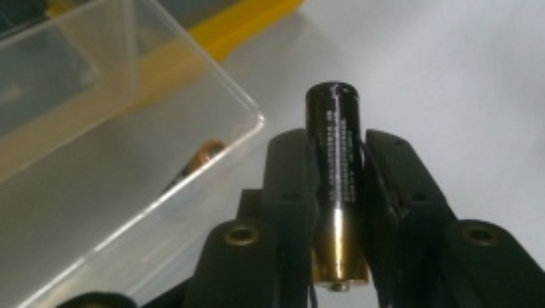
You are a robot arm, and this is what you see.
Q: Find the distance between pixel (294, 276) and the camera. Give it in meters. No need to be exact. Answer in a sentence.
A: Pixel (294, 276) appears at a camera distance of 0.07 meters.
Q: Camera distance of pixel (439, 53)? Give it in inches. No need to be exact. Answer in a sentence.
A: From the viewpoint of this photo, pixel (439, 53) is 12 inches away.
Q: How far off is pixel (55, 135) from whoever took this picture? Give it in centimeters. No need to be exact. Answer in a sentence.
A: In this image, the depth of pixel (55, 135) is roughly 19 centimeters.
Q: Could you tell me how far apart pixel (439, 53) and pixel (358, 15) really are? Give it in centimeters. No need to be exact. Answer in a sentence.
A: In the real scene, pixel (439, 53) and pixel (358, 15) are separated by 7 centimeters, point to point.
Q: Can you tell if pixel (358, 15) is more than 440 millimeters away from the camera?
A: no
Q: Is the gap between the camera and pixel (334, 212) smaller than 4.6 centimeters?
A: no
